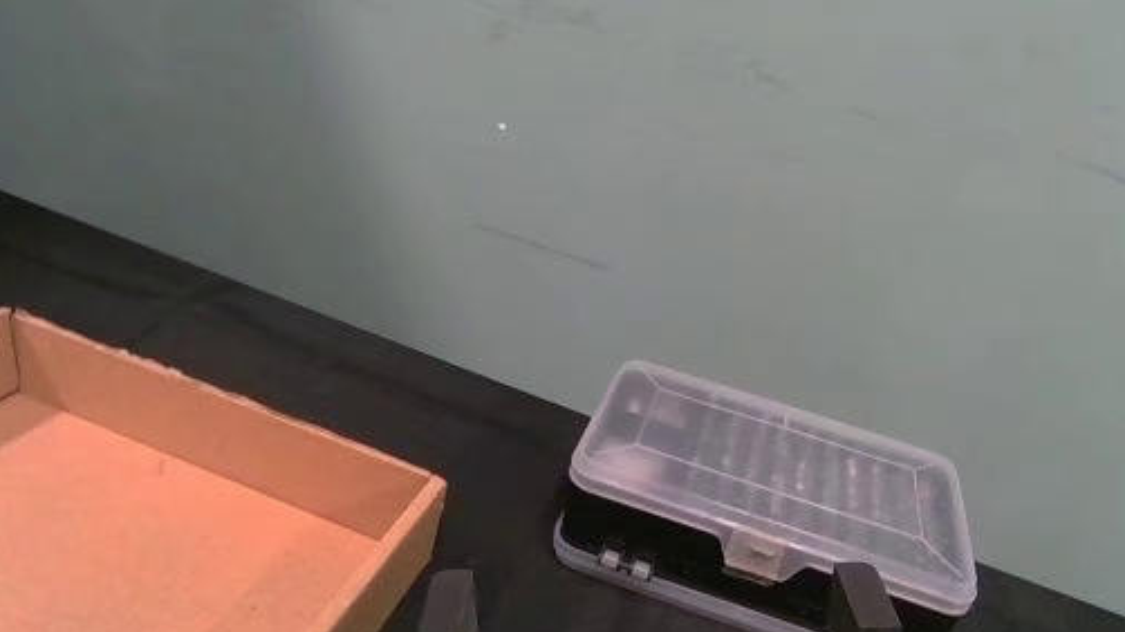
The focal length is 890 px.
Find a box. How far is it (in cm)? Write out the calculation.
Location: (720, 498)
Opposite edges: (574, 452), (976, 586)
Span in the image = √((976 - 574)² + (586 - 452)²) = 424 px
Actual span ≈ 15.6 cm
Distance from the camera = focal length × actual span / span in the image = 890 × 15.6 / 424 = 32.7 cm
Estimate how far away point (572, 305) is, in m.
0.74
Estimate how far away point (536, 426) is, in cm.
42.8
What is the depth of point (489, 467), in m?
0.40
